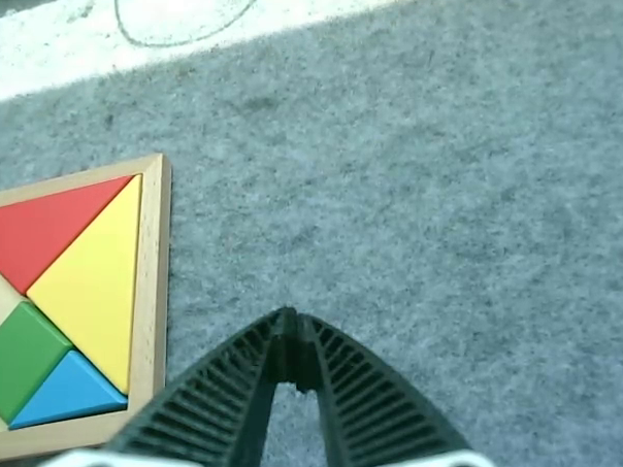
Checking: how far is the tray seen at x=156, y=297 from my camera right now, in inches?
~7.2 inches
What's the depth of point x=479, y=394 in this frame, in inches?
~5.8 inches
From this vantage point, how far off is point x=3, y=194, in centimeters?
~22.5 centimeters
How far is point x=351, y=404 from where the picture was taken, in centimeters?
~9.0 centimeters
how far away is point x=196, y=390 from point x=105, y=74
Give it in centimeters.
~22.2 centimeters
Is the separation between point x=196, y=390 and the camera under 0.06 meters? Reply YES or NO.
NO
